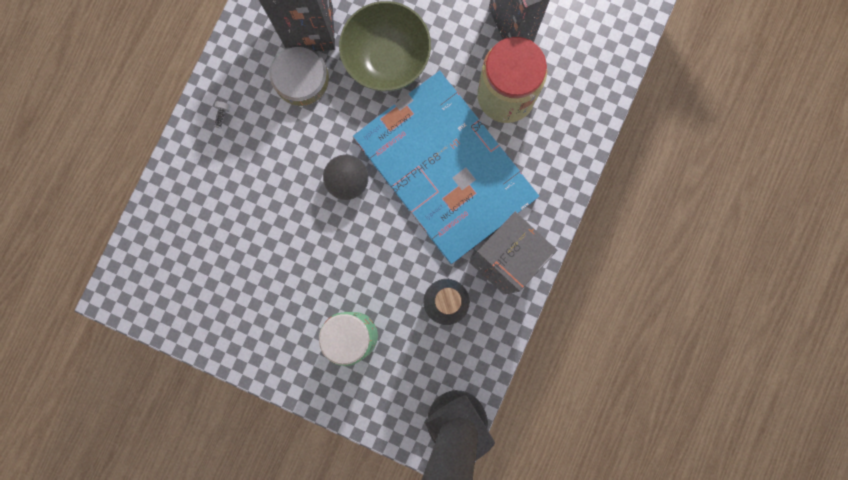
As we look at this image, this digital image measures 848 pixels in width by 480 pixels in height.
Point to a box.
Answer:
[513, 255]

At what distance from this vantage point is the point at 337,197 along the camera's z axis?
1039 mm

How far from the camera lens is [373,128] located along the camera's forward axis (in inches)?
42.11

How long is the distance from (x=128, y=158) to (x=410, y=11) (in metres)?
1.074

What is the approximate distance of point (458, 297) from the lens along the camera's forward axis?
833 millimetres

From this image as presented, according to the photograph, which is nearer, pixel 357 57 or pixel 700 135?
pixel 357 57

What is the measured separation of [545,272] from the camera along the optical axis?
1.065 meters

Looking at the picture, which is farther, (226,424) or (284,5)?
(226,424)

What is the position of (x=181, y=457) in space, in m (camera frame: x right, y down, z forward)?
(-0.593, 0.532, 1.755)

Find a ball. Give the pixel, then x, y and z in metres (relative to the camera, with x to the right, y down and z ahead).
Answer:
[345,177], at (-0.111, -0.088, 1.015)

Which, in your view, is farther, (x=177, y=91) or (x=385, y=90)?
(x=177, y=91)

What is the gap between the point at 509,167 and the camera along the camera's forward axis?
1062 millimetres

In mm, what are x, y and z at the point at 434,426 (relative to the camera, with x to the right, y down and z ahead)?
(13, 239, 918)

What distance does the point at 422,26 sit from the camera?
3.470 ft

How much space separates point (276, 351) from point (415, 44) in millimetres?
505

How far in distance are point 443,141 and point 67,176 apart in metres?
1.205

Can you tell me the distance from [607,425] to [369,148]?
1.047 meters

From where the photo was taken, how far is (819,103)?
1.823 meters

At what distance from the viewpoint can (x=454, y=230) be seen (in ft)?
3.457
